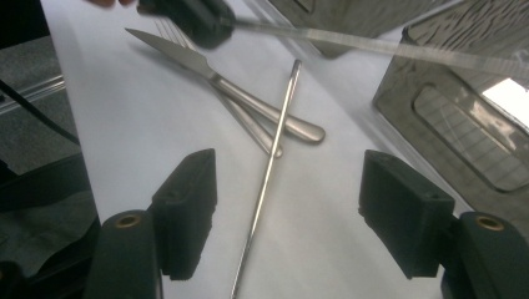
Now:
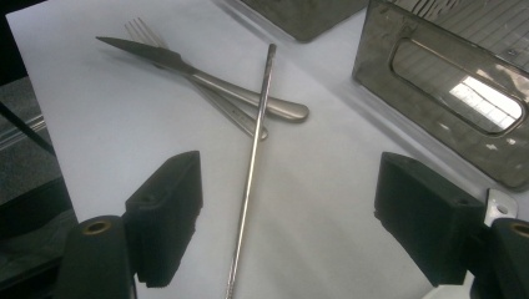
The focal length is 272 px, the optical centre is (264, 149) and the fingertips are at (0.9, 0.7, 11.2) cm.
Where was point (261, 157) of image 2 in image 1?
[275, 175]
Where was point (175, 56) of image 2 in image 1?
[201, 59]
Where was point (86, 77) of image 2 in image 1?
[113, 70]
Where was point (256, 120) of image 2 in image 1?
[274, 135]
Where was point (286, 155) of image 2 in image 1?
[298, 175]
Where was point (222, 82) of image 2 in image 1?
[244, 93]
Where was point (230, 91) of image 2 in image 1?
[250, 103]
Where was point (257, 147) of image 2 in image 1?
[273, 164]
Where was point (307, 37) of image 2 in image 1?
[333, 54]
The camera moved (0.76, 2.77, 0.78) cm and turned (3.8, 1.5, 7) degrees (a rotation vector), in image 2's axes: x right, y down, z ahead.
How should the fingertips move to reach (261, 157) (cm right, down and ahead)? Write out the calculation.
Same point in image 1: (275, 175)
Lens distortion: small
Without the rotation = (275, 175) rotated by (-3.8, -1.5, -7) degrees = (272, 192)
Parallax in y = 192 - 157 = 35 px
Pixels from centre = 192 - 149 = 43 px
Depth = (focal length * move down - pixels from centre * move ahead) / parallax = (272 * 2.77 - 43 * 0.78) / 35 = (753.44 - 33.54) / 35 = 719.9 / 35 = 20.6 cm
Right of the camera = (x - centre x) * depth / focal length = (261 - 264) * 20.6 / 272 = -0.2 cm
Down from the camera = (y - centre y) * depth / focal length = (157 - 149) * 20.6 / 272 = 0.6 cm
Offset = (right, down, depth) - fingertips = (-0.2, 0.6, 20.6) - (0.9, 0.7, 11.2) = (-1.1, -0.1, 9.4) cm
Between the fingers? no
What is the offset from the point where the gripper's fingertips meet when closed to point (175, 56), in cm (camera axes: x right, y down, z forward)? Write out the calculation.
Same point in image 1: (201, 59)
Lens distortion: small
Without the rotation = (201, 59) rotated by (-3.8, -1.5, -7) degrees = (185, 87)
Parallax in y = 87 - 56 = 31 px
Pixels from centre = 87 - 149 = -62 px
Depth = (focal length * move down - pixels from centre * move ahead) / parallax = (272 * 2.77 - (-62) * 0.78) / 31 = (753.44 - (-48.36)) / 31 = 801.8 / 31 = 25.9 cm
Right of the camera = (x - centre x) * depth / focal length = (175 - 264) * 25.9 / 272 = -8.5 cm
Down from the camera = (y - centre y) * depth / focal length = (56 - 149) * 25.9 / 272 = -8.9 cm
Offset = (right, down, depth) - fingertips = (-8.5, -8.9, 25.9) - (0.9, 0.7, 11.2) = (-9.4, -9.6, 14.7) cm
Between the fingers? no
